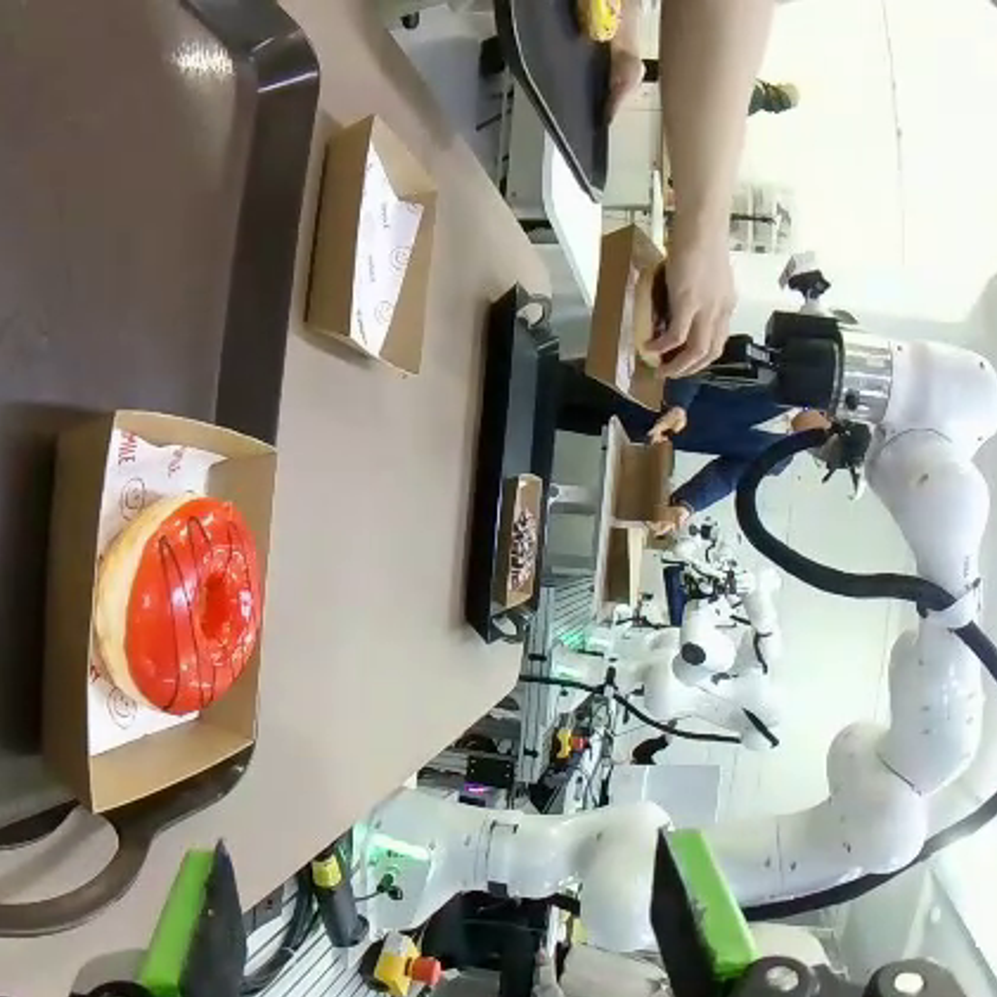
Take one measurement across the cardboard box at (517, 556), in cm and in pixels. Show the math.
True size ≈ 15.5 cm
Edge pixels: (512, 608), (526, 473)
Size in the image = √((526 - 512)² + (608 - 473)²) = 136 px
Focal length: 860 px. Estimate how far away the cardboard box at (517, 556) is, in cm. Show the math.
Distance = focal length × true size / size in the image = 860 × 15.5 / 136 = 98.0 cm
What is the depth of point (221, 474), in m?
0.388
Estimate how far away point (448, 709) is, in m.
0.906
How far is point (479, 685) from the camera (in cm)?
104.4
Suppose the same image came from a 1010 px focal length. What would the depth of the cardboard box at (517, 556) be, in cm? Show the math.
Distance = focal length × true size / size in the image = 1010 × 15.5 / 136 = 115.1 cm
